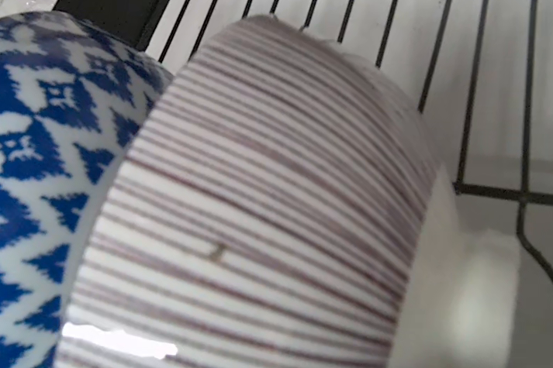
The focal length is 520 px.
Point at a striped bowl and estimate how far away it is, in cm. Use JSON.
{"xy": [281, 286], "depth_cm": 7.6}
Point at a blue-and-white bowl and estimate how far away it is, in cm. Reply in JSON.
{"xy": [1, 137], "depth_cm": 11.7}
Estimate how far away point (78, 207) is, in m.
0.120
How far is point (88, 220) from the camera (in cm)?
11.8
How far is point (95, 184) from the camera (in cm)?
12.3
